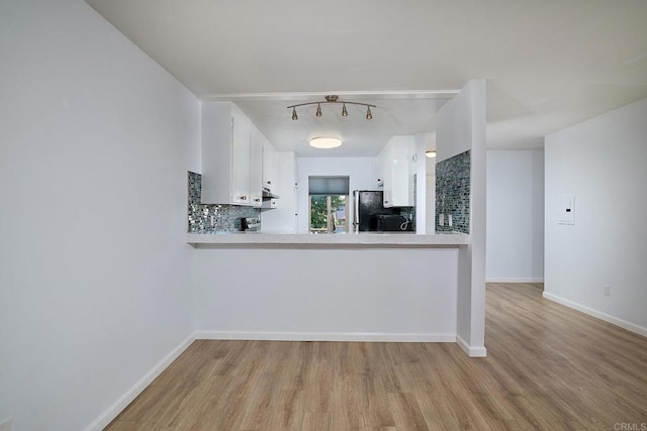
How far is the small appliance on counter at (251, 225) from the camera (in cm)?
490.2
